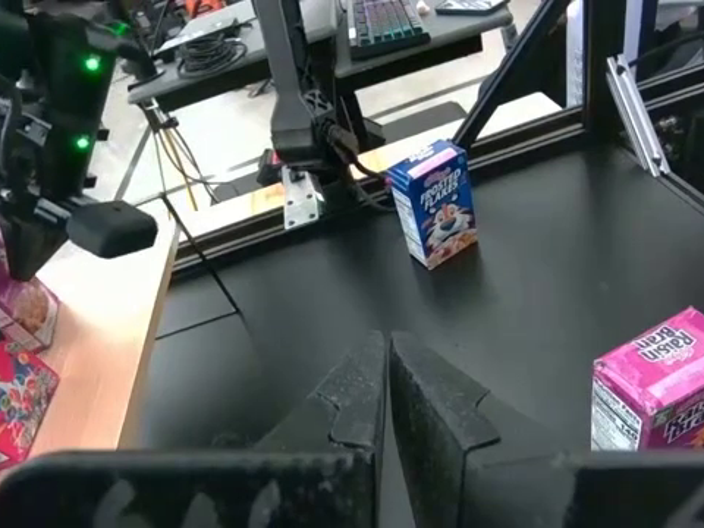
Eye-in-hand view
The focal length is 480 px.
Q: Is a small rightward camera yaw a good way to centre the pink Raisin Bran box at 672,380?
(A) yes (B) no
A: A
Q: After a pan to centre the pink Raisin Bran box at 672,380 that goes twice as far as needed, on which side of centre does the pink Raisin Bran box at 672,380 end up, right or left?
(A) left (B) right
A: A
